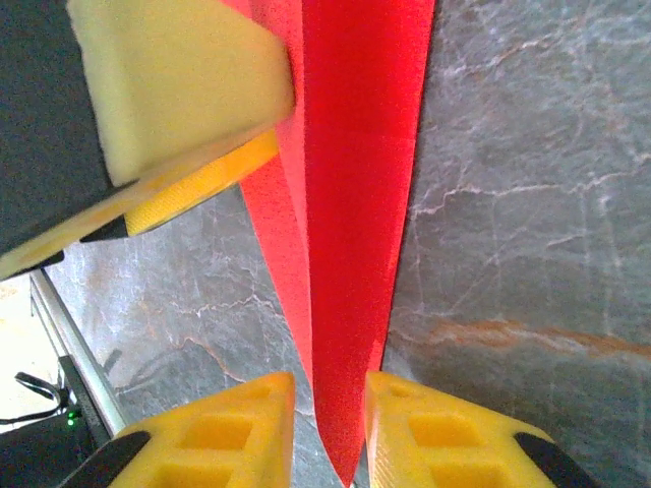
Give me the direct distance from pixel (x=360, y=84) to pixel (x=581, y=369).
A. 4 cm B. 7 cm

B

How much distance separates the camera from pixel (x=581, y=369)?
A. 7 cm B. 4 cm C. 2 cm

A

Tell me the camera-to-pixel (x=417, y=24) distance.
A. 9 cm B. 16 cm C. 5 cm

A

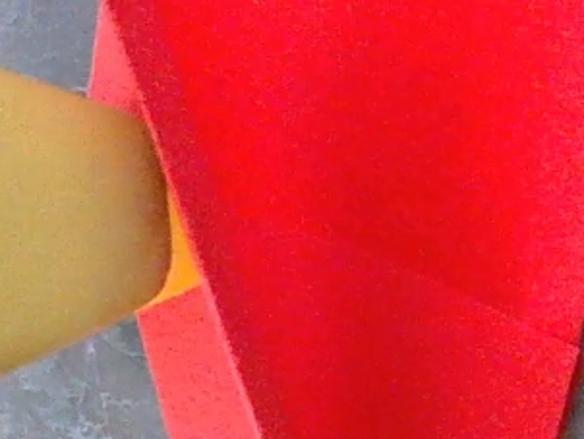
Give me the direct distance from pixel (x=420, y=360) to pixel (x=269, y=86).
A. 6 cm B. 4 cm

B

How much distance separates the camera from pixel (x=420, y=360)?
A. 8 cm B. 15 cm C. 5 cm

A

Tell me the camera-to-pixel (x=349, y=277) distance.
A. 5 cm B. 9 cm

B

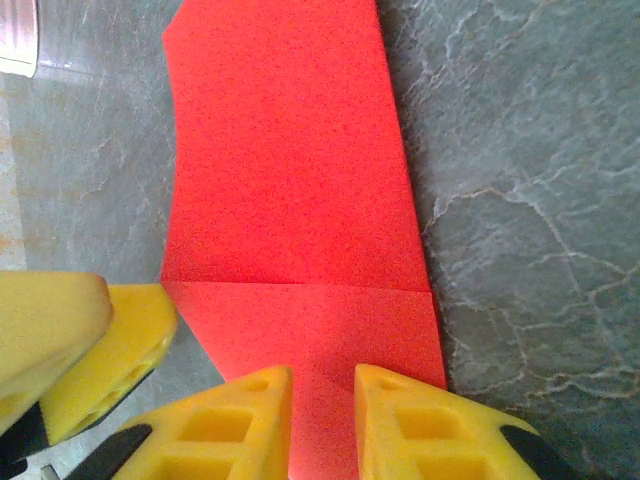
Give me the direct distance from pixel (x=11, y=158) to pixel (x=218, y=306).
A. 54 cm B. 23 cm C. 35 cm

A

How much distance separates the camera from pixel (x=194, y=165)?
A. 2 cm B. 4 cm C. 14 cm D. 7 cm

C

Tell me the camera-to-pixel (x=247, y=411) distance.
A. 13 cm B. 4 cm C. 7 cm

C

